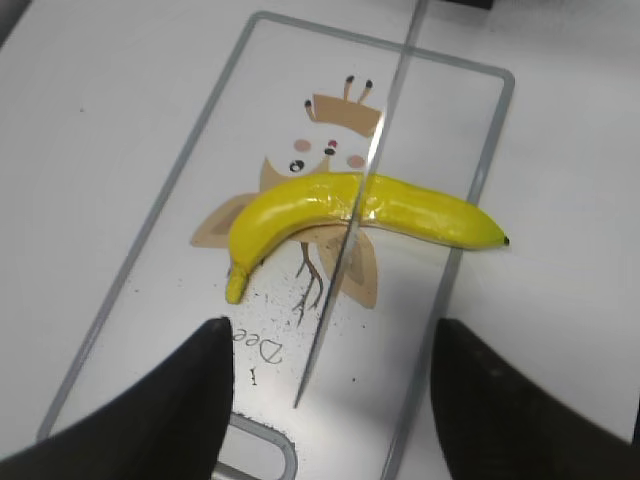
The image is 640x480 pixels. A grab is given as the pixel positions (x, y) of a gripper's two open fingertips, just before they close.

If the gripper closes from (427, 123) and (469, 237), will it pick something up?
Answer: No

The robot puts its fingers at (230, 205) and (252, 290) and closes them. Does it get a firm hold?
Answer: No

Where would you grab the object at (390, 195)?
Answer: [[341, 169], [358, 248]]

